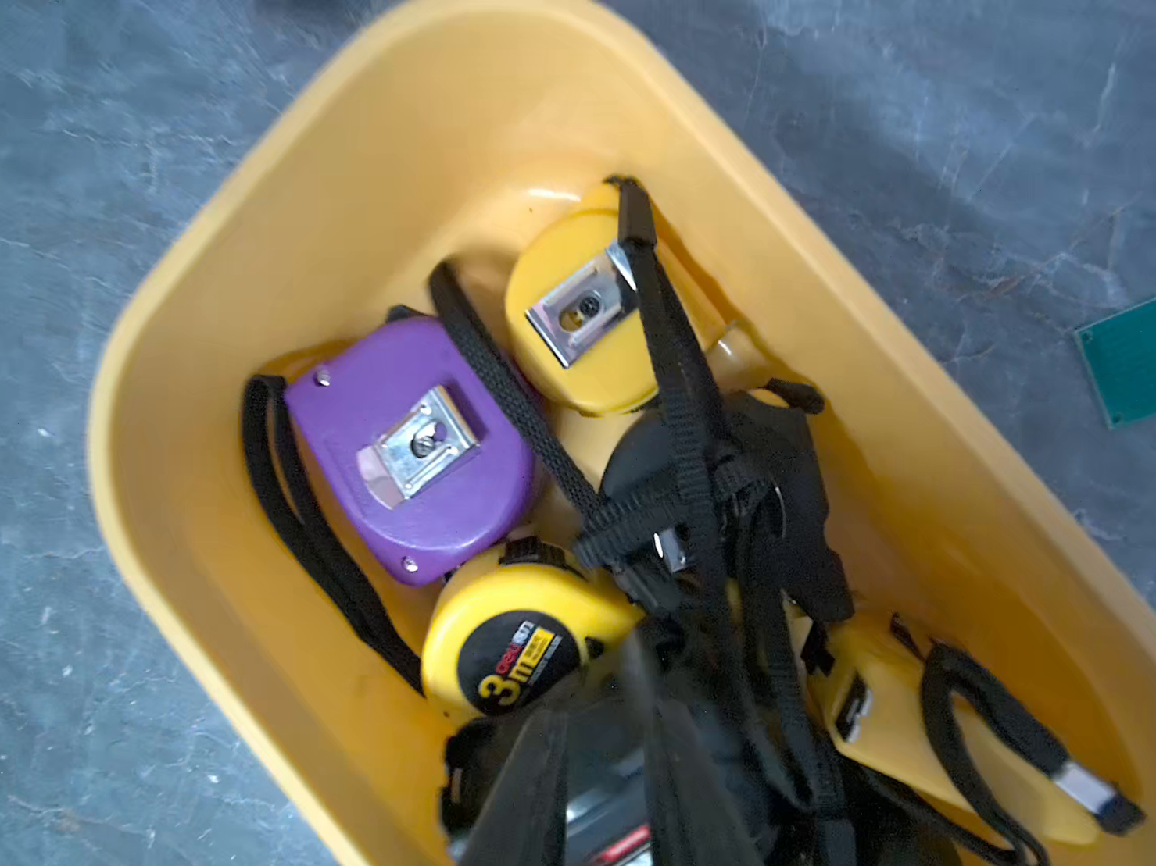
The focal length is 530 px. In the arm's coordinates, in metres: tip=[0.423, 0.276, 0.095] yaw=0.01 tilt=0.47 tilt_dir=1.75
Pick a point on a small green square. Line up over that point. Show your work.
Small green square: at (1142, 353)
Going straight down, the gripper lands at: (622, 672)
Error right in the picture ≈ 0.154 m
Error up in the picture ≈ 0.079 m
Picture right, in the arm's axes = (cos(yaw), sin(yaw)) = (cos(0.01), sin(0.01)) = (1.000, 0.010)
Picture up, in the arm's axes = (-sin(yaw), cos(yaw)) = (-0.010, 1.000)
Move = error right × picture right + error up × picture up = 0.154 × (1.000, 0.010) + 0.079 × (-0.010, 1.000) = (0.153, 0.081) m
New position = tip + move = (0.423, 0.276) + (0.153, 0.081) = (0.576, 0.357) m
Length of the move = √(0.153² + 0.081²) = 0.173 m
Lined up to begin with (within 0.02 m)? 0.173 ≥ 0.02, so no
